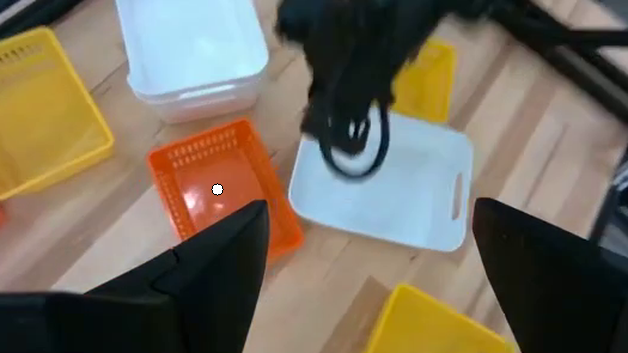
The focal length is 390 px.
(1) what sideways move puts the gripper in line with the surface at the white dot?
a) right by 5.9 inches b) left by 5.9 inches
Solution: b
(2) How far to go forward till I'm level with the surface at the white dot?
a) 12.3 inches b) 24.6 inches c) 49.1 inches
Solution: a
